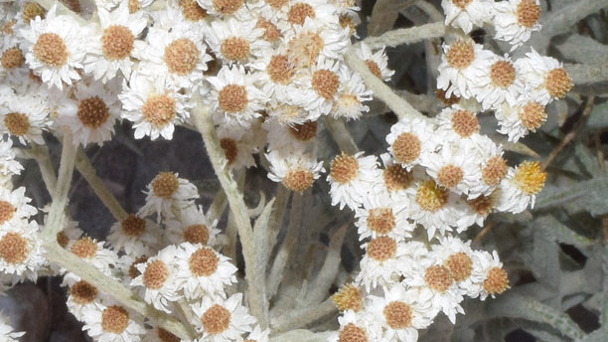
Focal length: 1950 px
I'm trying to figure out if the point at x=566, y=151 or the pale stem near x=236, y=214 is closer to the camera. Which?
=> That's the pale stem near x=236, y=214.
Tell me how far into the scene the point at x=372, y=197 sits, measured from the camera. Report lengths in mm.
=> The depth is 251 millimetres.
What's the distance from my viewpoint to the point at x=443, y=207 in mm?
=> About 249 millimetres from the camera.
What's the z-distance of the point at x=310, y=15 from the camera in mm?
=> The depth is 240 millimetres.
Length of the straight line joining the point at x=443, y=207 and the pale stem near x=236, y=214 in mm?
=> That's roughly 29 millimetres.
